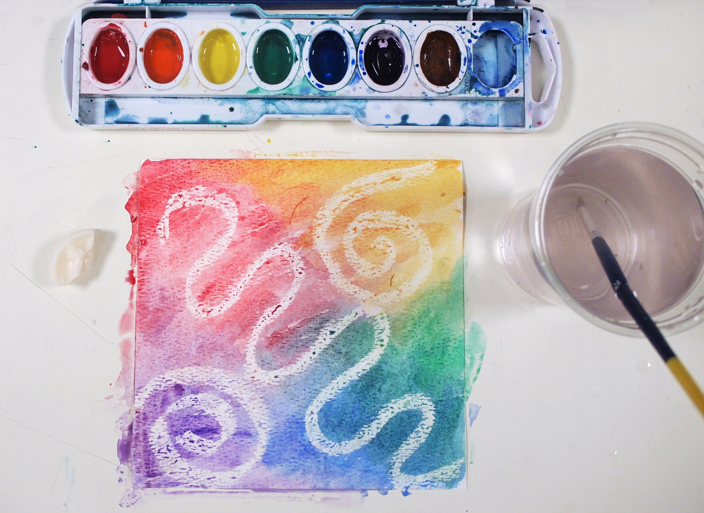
> What is the distance between the camera and the textured watercolor paper? Measure in centimetres.
27.3 cm
> camera to point 354,195 distance pls
Measure in centimetres.
27.6 cm
> What's the depth to point 217,1? Measure in centimetres.
27.5 cm
> How far does the camera sit from point 184,68? Measure in centimetres.
27.1 cm
> Judging from the image, how far is point 372,370 from the textured watercolor paper seen at 300,326? Measure in centimetres.
3.6 cm
> What's the depth of point 372,370 in this frame? Measure in centimetres.
27.2 cm
